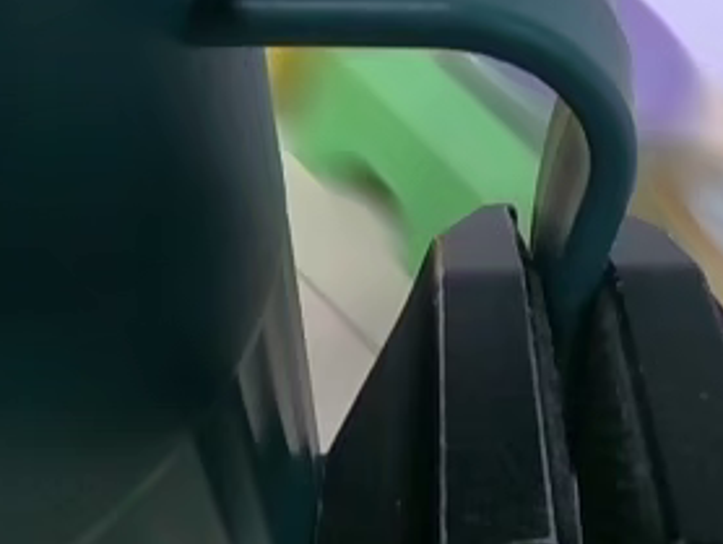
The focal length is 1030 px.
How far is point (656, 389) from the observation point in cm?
6.6

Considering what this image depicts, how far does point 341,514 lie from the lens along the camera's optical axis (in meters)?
0.064

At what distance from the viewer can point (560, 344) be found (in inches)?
3.08

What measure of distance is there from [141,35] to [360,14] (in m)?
0.014

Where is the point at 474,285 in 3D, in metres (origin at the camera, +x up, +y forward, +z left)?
(-0.001, 0.076, -0.008)

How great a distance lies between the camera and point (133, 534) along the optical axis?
0.087m

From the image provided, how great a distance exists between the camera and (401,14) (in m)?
0.065

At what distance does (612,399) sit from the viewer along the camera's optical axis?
0.225 ft

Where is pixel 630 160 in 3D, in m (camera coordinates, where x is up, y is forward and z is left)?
(0.008, 0.068, -0.018)

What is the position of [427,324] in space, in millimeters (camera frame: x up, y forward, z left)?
(-4, 75, -5)

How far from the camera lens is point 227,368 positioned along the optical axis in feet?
0.276

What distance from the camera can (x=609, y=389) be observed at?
0.069m

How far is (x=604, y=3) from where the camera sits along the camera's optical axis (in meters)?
0.070

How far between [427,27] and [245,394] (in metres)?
0.037
